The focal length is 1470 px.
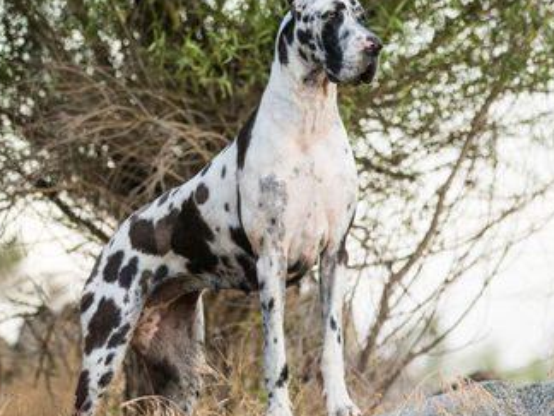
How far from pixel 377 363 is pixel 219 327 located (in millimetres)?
1048

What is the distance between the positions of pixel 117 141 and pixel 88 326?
2460 millimetres

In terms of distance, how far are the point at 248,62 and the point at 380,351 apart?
190cm

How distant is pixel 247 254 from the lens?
6.31 metres

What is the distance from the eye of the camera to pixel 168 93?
8.83 metres

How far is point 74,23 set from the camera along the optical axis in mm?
9143

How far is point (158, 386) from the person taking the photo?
7174mm

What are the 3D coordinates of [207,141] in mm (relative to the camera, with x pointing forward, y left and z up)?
(8969, 423, 407)

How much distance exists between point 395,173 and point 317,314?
1.01m

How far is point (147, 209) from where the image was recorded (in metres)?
6.89

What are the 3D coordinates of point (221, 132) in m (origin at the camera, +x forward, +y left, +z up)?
(9.04, 0.34, 0.46)

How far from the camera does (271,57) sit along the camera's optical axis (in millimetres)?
8793

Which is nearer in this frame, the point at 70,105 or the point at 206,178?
the point at 206,178

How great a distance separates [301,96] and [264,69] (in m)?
2.78

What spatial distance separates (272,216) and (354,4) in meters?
0.93

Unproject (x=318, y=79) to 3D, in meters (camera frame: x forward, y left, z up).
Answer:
(6.00, -0.17, 0.53)

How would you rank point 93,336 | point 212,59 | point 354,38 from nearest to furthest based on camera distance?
point 354,38 < point 93,336 < point 212,59

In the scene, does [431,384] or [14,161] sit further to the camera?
[14,161]

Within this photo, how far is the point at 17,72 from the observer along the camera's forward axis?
967cm

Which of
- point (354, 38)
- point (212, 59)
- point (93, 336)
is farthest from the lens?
point (212, 59)

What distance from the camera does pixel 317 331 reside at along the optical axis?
29.9ft

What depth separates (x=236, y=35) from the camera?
8.47 m
